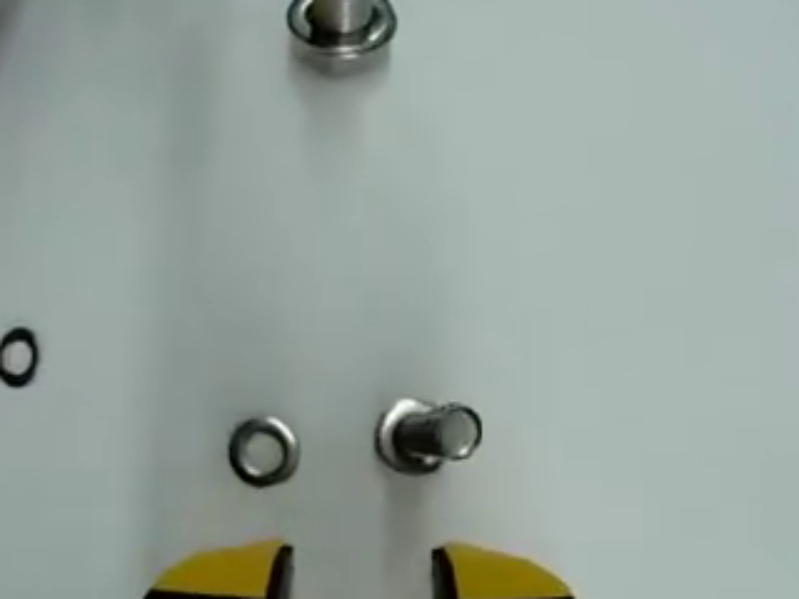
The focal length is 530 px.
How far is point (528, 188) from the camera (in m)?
0.160
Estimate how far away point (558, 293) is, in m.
0.151
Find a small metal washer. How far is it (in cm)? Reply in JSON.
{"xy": [263, 425], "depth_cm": 14.2}
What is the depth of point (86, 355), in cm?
14.8
